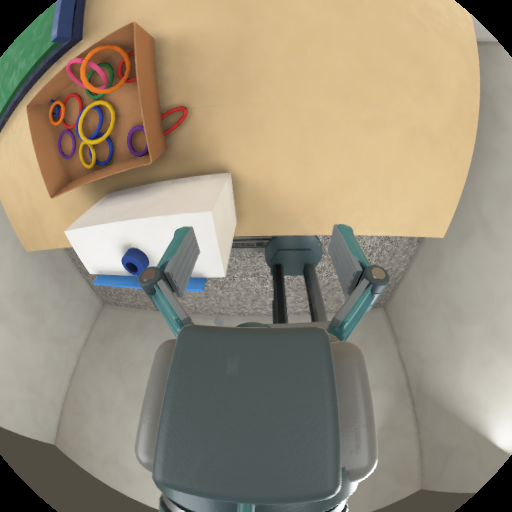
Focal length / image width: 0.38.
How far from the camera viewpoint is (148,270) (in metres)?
0.097

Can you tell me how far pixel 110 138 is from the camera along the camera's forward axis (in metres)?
0.437

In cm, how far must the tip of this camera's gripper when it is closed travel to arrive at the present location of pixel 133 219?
36.6

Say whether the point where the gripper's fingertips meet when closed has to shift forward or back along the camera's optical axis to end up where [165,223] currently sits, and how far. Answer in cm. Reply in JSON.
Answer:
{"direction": "forward", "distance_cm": 23.8}

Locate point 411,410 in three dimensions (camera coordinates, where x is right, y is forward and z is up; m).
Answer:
(1.713, 1.160, -1.702)

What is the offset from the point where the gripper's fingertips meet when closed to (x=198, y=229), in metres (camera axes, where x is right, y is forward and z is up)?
(-0.122, 0.247, 0.041)

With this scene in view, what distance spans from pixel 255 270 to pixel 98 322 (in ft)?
8.797

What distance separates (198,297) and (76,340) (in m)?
2.129

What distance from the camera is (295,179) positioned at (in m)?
0.560

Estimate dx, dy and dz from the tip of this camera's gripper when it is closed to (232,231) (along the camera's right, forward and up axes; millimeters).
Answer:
(-76, 447, 61)

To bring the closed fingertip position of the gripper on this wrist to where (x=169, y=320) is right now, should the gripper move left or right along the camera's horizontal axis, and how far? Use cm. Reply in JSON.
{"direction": "left", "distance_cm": 4.6}

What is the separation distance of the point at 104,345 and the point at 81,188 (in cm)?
253.9

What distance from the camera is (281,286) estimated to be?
127.7cm

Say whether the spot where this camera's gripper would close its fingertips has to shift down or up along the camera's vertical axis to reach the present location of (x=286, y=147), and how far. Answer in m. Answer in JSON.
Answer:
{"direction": "up", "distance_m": 0.298}

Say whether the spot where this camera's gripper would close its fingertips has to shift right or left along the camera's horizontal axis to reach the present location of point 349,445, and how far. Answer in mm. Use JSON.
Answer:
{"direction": "right", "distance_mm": 18}

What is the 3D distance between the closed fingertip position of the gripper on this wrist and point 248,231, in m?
0.563

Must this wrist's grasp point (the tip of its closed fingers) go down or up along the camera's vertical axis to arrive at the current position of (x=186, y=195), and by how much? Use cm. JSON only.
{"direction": "up", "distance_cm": 13.3}

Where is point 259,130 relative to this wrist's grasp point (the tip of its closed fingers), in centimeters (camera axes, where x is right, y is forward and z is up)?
(0.5, 33.0, 33.6)

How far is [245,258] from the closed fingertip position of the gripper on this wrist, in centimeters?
163.5

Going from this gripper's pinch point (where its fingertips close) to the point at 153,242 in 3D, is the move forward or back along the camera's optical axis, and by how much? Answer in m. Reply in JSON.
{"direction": "forward", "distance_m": 0.271}
